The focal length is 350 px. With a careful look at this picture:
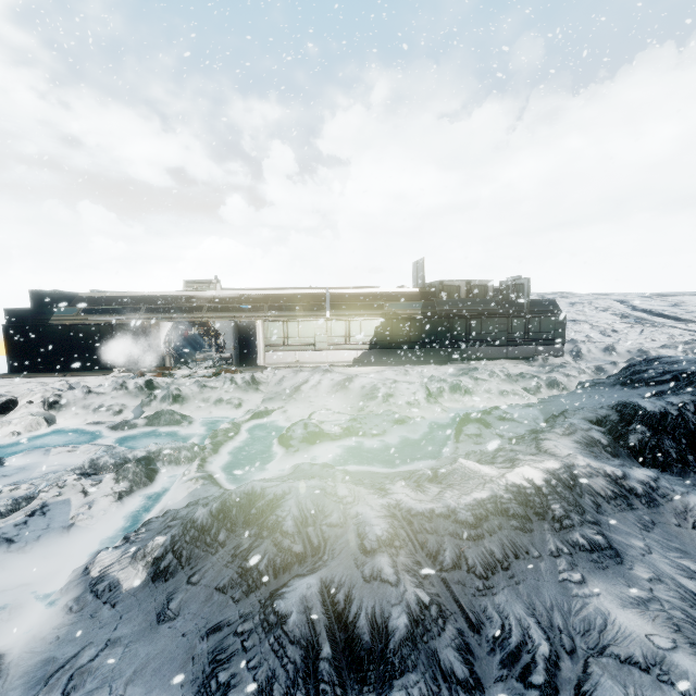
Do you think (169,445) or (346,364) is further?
(346,364)

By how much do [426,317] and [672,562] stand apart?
1602cm

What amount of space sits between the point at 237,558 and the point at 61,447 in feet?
32.9

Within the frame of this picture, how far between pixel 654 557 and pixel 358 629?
4779 mm

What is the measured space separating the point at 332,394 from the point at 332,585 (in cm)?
1178

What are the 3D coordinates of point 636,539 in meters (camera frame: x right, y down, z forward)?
(4.69, 3.12, 5.65)

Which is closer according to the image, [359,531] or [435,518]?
[359,531]

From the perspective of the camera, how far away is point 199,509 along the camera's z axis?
20.3 ft

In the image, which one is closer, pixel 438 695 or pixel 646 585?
pixel 438 695

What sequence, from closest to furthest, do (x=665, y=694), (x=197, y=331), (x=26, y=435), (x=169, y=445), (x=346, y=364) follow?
(x=665, y=694) < (x=169, y=445) < (x=26, y=435) < (x=346, y=364) < (x=197, y=331)

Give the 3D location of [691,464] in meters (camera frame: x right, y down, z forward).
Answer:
(8.21, 2.80, 8.33)

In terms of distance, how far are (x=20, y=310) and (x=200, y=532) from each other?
22649 millimetres

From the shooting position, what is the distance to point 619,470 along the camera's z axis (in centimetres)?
703

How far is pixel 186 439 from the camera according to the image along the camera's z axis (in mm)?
12742

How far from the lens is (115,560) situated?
20.2 feet

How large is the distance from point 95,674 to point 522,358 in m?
22.0

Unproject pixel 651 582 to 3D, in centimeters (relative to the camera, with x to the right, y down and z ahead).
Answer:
(423, 326, 485)

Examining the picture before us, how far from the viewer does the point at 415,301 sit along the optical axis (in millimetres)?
21516

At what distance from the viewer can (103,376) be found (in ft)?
62.2

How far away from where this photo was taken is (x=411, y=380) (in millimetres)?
18172

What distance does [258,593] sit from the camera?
4.70 metres

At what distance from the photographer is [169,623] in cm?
468

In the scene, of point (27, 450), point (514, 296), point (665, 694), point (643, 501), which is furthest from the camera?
point (514, 296)
